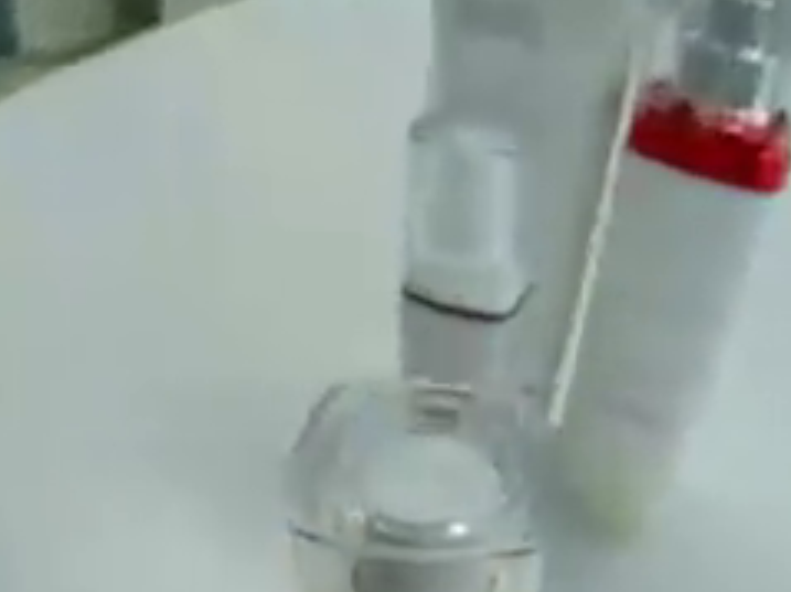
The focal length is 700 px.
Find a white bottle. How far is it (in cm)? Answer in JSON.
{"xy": [461, 289], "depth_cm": 15.6}
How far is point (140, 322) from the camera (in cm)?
28.5
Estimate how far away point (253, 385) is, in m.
0.258
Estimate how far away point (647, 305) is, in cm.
15.9
